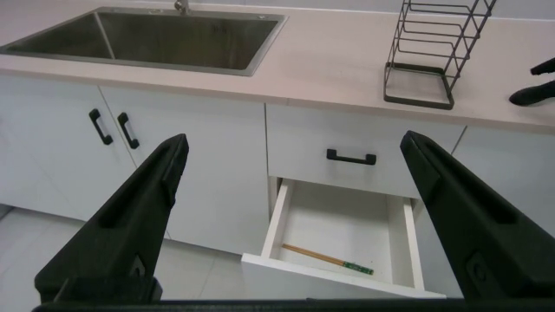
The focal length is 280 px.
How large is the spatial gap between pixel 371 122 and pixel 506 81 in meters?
0.302

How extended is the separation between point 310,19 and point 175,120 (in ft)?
1.789

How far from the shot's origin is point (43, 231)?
1.169 metres

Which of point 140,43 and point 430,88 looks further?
point 140,43

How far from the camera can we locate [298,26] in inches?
33.17

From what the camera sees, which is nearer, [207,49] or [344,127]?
[344,127]

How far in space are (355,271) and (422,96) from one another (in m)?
0.441

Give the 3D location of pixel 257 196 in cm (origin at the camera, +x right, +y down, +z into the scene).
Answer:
(-4.7, 9.2, 76.6)

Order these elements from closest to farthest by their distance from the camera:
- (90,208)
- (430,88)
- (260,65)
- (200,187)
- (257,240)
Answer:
(430,88), (260,65), (200,187), (257,240), (90,208)

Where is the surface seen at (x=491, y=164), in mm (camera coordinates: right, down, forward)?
(421, 4, 553)

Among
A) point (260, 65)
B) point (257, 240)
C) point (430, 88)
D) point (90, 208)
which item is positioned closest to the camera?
point (430, 88)

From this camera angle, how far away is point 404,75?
1.928 feet

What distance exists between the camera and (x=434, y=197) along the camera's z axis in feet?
0.361

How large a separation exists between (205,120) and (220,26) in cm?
44.3

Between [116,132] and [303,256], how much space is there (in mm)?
570

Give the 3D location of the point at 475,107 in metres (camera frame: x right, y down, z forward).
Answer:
(0.358, -0.099, 0.507)

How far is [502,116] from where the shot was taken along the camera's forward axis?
1.584 feet

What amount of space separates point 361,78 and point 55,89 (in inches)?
27.49

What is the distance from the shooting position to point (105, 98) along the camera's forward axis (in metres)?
0.649

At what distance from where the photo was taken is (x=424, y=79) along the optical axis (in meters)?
0.573

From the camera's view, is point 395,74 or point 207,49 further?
point 207,49

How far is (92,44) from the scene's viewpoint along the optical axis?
96.8cm

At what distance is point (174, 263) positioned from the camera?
1069 millimetres
